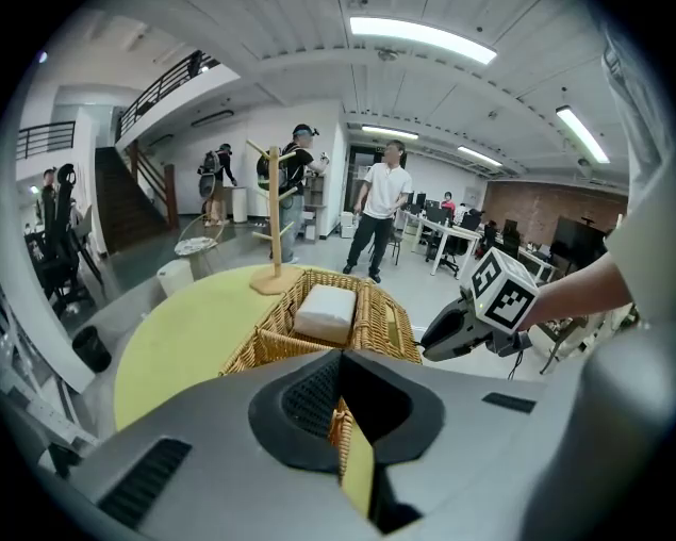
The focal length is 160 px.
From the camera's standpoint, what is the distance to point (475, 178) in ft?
12.689

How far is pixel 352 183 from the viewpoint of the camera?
4.797m

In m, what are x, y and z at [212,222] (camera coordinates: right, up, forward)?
(-2.616, 1.011, 2.781)

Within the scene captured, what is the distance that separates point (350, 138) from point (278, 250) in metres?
5.027

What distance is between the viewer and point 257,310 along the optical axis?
33.2 centimetres

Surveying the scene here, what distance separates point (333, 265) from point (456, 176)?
16.737ft

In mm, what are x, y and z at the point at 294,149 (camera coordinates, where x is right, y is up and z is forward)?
(-466, 1289, 1444)

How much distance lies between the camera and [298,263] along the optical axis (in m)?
2.225

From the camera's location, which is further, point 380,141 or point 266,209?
point 380,141

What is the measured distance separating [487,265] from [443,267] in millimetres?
3135

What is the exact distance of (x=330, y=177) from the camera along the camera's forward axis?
2.800 metres

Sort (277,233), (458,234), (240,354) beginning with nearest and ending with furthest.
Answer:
(240,354) < (277,233) < (458,234)

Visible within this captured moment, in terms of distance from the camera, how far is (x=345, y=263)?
2400mm

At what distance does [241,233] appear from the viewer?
7.507 ft

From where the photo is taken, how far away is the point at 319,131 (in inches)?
95.79

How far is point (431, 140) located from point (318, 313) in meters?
4.949

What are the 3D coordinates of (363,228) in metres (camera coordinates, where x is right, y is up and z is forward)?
(0.300, 0.497, 1.841)

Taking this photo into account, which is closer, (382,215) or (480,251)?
(382,215)

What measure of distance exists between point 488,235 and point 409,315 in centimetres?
385.5

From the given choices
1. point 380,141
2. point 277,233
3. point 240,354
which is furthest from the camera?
point 380,141

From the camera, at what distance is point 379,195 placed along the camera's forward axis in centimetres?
162.2

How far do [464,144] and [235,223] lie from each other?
5.394 metres

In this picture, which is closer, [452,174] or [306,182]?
[306,182]
